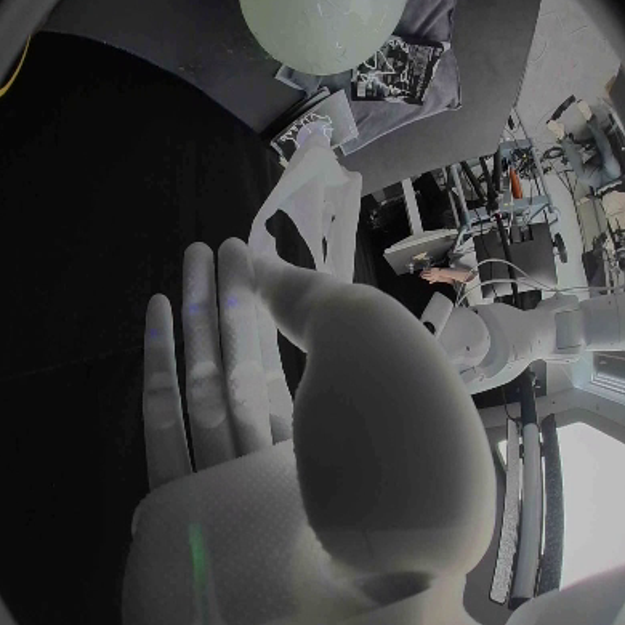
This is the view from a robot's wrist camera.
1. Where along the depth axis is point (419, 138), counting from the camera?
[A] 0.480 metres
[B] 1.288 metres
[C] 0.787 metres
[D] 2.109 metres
[A]
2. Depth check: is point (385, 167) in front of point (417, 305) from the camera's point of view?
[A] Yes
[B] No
[A]
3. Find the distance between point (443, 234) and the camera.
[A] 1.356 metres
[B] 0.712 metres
[A]
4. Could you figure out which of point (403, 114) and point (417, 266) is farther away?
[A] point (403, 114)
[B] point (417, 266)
[B]
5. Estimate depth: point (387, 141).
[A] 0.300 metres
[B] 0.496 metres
[B]
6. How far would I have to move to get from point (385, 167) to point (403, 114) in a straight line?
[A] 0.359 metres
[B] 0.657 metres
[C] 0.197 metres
[C]
